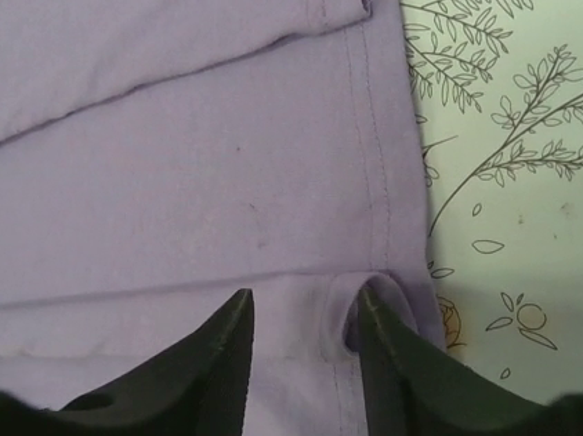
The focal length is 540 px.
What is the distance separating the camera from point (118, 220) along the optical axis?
0.803 ft

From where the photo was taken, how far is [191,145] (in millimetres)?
219

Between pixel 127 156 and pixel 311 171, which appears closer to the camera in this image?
pixel 311 171

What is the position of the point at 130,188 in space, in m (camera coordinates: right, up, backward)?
(-0.070, 0.013, -0.240)

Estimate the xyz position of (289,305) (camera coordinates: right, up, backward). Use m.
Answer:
(-0.001, -0.030, -0.184)

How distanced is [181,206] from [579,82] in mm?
149

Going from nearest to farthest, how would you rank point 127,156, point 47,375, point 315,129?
point 315,129, point 127,156, point 47,375

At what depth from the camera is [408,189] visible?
16.7 cm

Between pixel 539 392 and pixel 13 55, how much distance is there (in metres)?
0.285

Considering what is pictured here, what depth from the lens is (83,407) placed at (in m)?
0.071

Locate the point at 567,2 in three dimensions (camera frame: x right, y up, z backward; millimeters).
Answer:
(75, 59, -145)

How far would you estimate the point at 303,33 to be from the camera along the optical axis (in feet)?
0.619

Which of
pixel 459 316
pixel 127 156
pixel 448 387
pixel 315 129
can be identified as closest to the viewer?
pixel 448 387

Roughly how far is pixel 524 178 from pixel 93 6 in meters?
0.201

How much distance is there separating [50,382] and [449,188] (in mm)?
223

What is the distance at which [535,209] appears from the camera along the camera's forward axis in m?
0.150

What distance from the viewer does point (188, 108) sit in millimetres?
220

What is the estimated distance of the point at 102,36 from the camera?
243 millimetres

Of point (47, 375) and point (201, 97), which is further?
point (47, 375)

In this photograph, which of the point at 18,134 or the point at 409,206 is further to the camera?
the point at 18,134

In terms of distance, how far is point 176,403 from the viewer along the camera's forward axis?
0.072m

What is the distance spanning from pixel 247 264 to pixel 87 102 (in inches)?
4.45

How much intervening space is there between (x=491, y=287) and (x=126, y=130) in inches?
6.53
